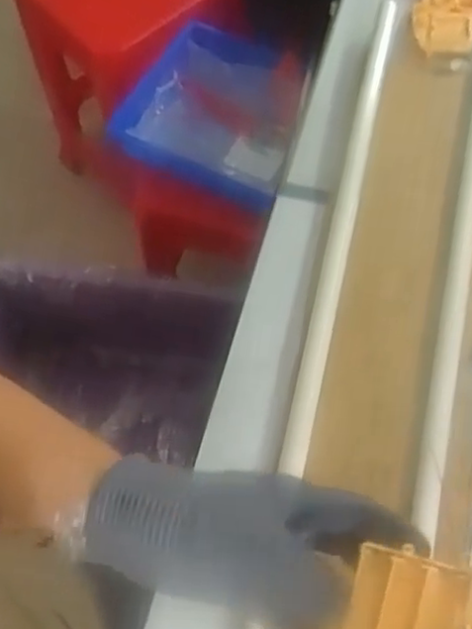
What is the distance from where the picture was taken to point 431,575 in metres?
0.284

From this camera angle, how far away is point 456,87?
2.203ft

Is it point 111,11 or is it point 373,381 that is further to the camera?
point 111,11

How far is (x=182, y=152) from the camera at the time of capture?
1.039 meters

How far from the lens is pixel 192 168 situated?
102.1 cm

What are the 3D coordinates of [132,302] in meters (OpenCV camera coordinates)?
(-0.150, -0.014, 1.026)

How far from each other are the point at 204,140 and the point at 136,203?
0.153m

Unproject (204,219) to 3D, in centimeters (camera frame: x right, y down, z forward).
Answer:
(-4.4, -14.1, 105.7)

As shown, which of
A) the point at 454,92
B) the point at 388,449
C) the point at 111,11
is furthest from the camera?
the point at 111,11

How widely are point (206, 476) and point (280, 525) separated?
1.66 inches

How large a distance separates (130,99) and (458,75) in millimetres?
582

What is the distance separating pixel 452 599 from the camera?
0.281 metres

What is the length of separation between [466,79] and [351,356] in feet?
1.045

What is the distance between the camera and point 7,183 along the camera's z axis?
1.871 metres

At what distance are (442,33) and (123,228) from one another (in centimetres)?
117.4

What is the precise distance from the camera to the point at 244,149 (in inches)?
41.32

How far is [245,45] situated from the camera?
3.586ft

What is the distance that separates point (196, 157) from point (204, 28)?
0.241 meters

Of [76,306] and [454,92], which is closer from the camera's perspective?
[454,92]

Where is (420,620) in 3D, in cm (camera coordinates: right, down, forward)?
(8.3, 13.8, 28.1)

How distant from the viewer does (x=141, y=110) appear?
1085mm

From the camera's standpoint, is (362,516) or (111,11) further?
(111,11)

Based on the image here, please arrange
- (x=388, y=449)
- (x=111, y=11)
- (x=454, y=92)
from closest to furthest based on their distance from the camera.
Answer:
(x=388, y=449), (x=454, y=92), (x=111, y=11)
